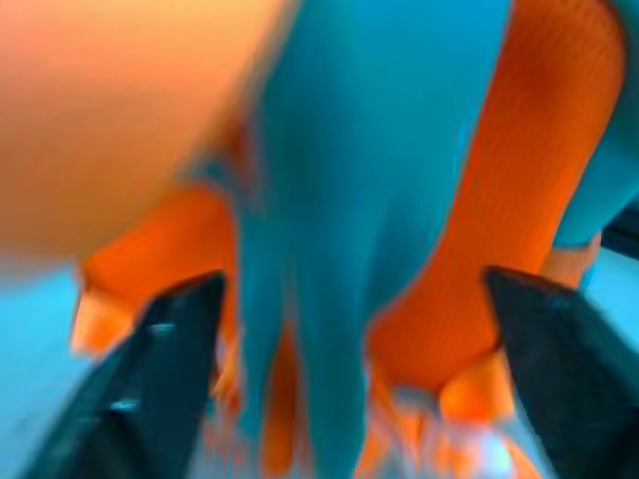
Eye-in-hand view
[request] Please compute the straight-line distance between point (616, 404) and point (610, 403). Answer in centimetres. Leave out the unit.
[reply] 0.1
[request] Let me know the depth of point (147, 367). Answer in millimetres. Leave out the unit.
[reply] 67
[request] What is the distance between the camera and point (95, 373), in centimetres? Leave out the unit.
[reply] 6.7
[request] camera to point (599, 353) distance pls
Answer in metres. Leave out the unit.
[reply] 0.067
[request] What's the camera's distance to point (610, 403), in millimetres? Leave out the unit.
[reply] 64
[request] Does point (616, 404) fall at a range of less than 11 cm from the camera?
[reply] Yes
